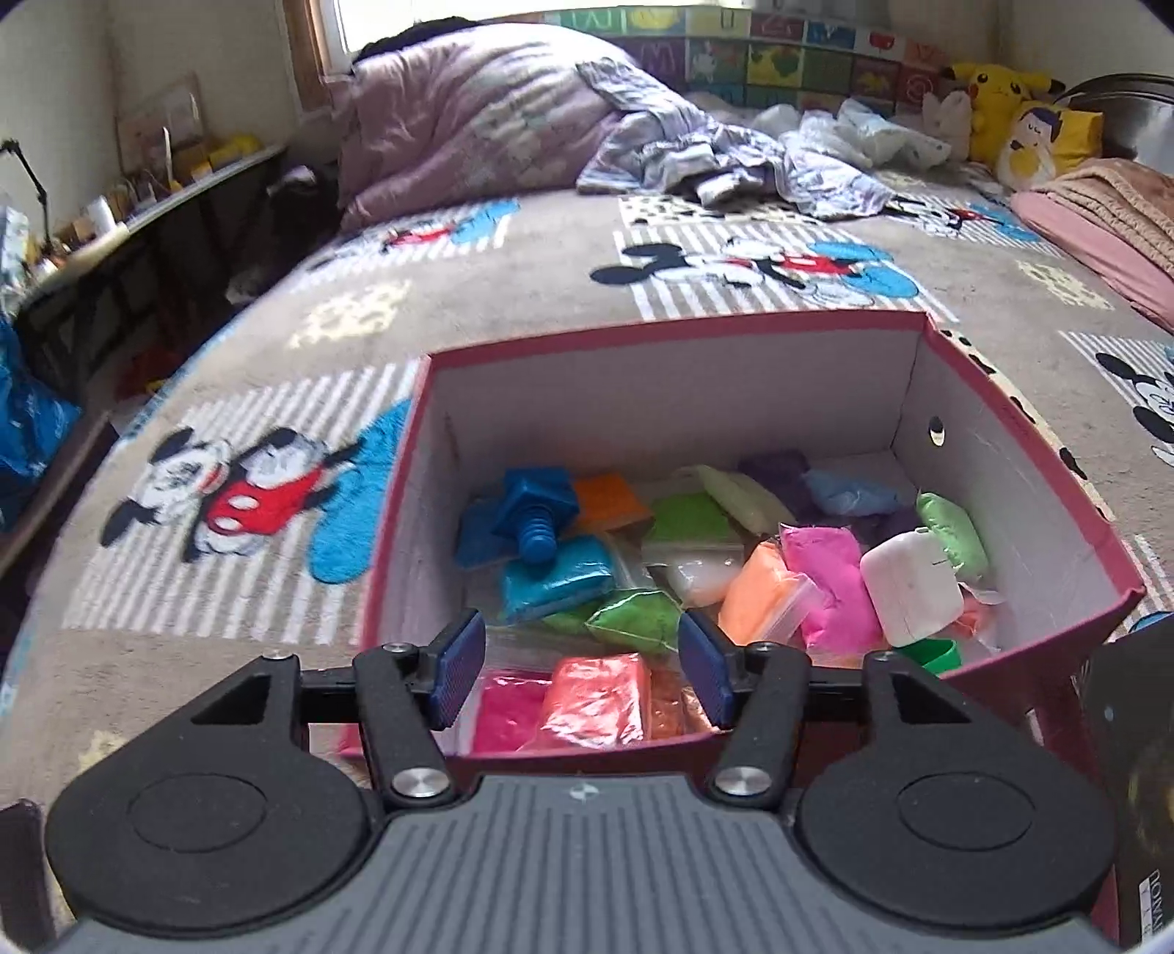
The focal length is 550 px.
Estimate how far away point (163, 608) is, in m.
0.293
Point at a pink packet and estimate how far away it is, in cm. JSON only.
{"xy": [841, 627], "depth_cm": 20.0}
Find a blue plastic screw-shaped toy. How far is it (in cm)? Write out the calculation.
Position in the image: (540, 501)
Edges: (500, 506), (570, 522)
Span in the image = sqrt((570 - 500)**2 + (522 - 506)**2) = 72 px
Real span ~ 3.5 cm
Depth = focal length * real span / span in the image = 550 * 3.5 / 72 = 26.7 cm
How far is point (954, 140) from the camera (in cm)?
108.7
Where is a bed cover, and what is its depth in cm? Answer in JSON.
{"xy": [218, 541], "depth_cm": 33.5}
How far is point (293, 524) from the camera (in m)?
0.341
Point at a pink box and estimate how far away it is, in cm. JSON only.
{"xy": [637, 402], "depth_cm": 29.2}
